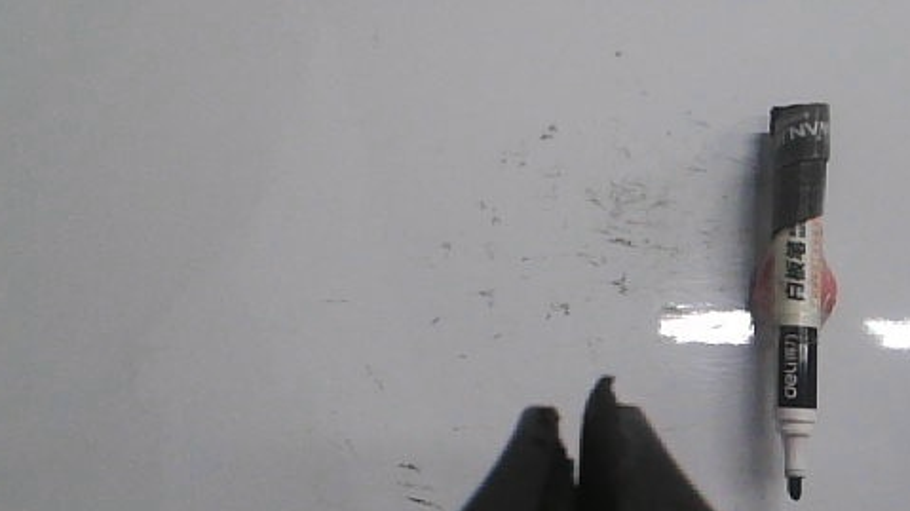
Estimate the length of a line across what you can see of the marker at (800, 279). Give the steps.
True size ≈ 13.0 cm
Endpoints: (799, 105), (803, 475)
Size in pixels = √((803 − 799)² + (475 − 105)²) = 370 px
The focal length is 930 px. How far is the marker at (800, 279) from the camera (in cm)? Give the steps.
Depth = focal length × true size ÷ size in pixels = 930 × 13.0 ÷ 370 = 32.7 cm
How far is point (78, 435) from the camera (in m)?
0.341
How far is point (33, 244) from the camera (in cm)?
34.9
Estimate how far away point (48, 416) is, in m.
0.342
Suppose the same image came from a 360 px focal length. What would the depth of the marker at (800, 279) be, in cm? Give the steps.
Depth = focal length × true size ÷ size in pixels = 360 × 13.0 ÷ 370 = 12.6 cm
